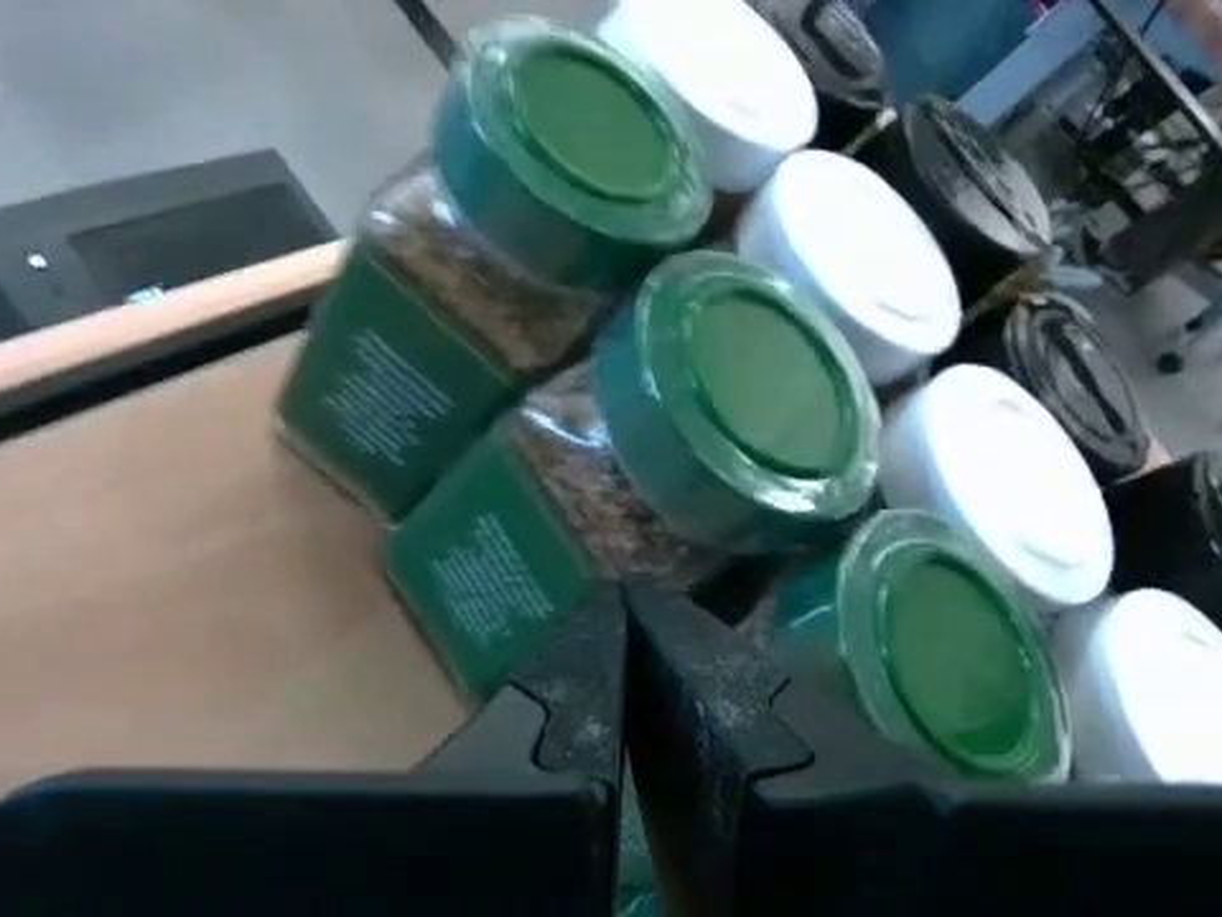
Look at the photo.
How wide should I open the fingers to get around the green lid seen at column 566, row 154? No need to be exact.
about 4 cm
